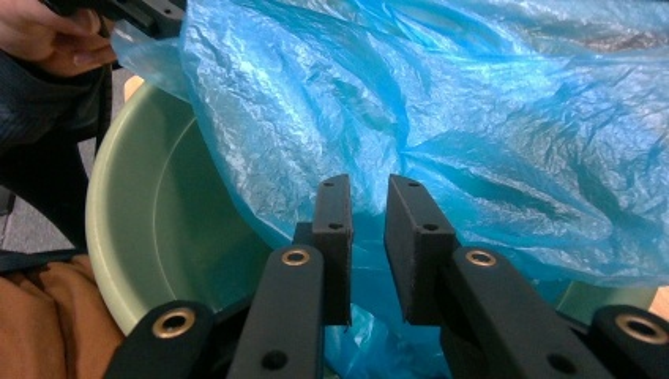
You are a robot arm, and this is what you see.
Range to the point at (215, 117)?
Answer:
Looks like 13.2 centimetres.
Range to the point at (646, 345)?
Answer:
Looks like 5.2 centimetres.
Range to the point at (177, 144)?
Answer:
Looks like 17.9 centimetres.
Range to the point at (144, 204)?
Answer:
Looks like 14.9 centimetres.
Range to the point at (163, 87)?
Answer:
Looks like 16.0 centimetres.
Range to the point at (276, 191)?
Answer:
Looks like 12.9 centimetres.
